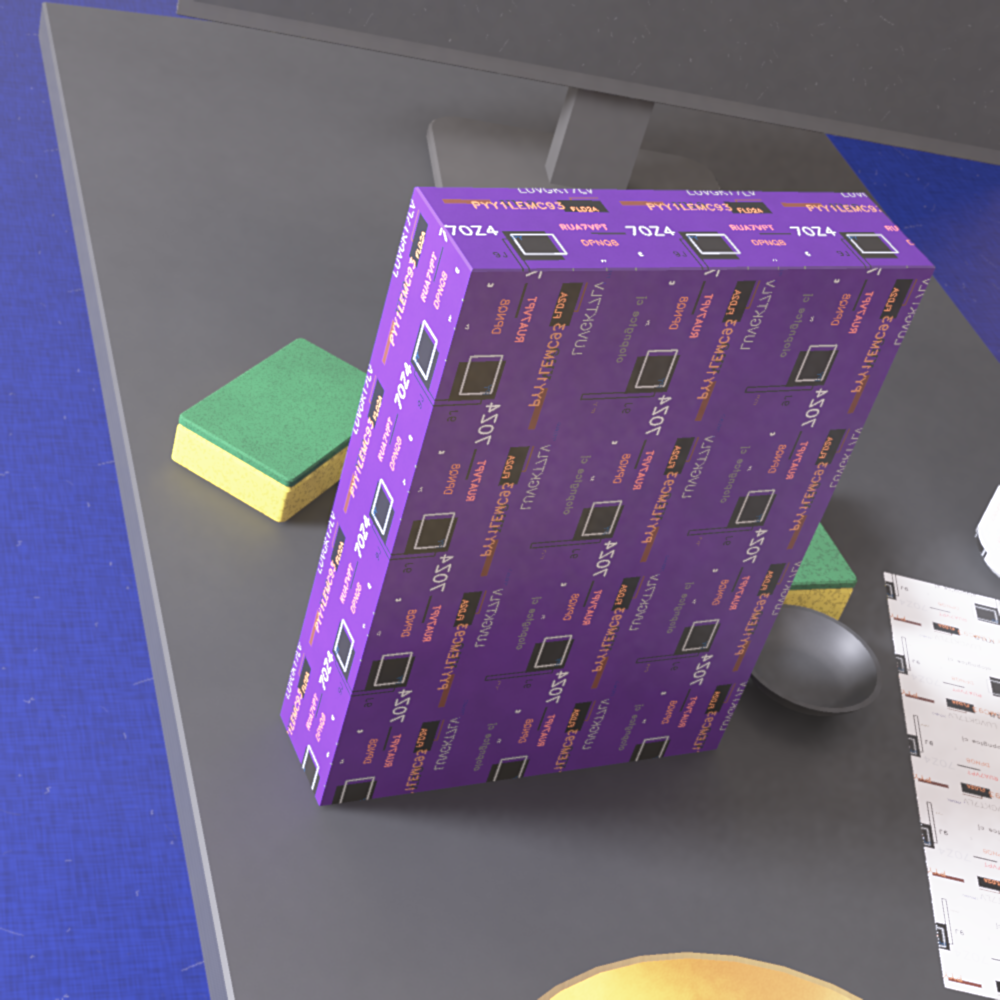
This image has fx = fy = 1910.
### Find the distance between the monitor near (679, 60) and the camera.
~128.2 centimeters

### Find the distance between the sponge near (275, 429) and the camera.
~100.3 centimeters

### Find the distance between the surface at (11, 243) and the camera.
~223.4 centimeters

